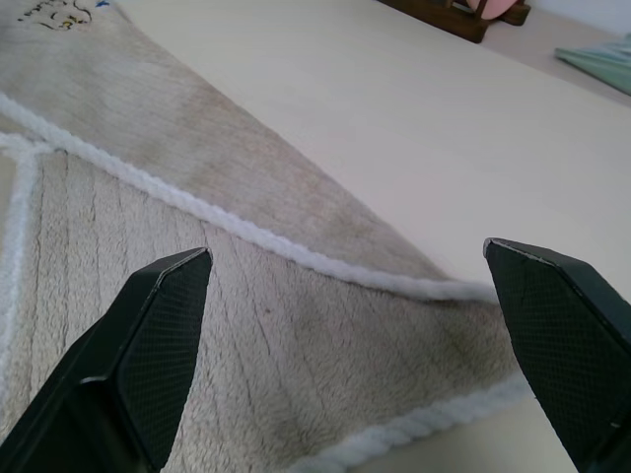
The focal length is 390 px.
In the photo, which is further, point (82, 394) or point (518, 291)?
point (518, 291)

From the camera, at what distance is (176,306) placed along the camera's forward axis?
0.078 meters

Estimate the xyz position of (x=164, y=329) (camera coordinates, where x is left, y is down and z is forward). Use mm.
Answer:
(27, 17, 71)

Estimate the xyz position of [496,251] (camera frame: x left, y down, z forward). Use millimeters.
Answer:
(-47, 4, 98)

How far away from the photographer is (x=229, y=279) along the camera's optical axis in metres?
0.172

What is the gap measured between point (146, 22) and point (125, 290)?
1.272 ft

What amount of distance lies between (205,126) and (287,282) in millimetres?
135

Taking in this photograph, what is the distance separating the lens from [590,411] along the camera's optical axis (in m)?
0.064

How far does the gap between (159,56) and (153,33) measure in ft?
0.174

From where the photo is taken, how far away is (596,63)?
1.232 feet

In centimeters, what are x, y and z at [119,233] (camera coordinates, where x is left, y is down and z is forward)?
(9.1, -0.1, 18.4)

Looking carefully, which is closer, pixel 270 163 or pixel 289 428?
pixel 289 428

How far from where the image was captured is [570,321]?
0.069 m

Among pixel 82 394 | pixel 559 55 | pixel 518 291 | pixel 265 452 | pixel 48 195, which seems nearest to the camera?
pixel 82 394

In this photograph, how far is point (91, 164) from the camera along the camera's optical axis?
215 mm

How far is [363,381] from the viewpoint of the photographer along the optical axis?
14.3 cm

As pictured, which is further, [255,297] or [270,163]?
[270,163]

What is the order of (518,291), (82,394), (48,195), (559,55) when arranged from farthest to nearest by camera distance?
(559,55)
(48,195)
(518,291)
(82,394)

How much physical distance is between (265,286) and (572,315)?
0.122m

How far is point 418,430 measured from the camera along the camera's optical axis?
0.133 meters

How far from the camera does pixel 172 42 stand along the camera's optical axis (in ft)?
1.117

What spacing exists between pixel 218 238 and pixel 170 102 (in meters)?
0.135

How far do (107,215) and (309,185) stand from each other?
0.347 ft
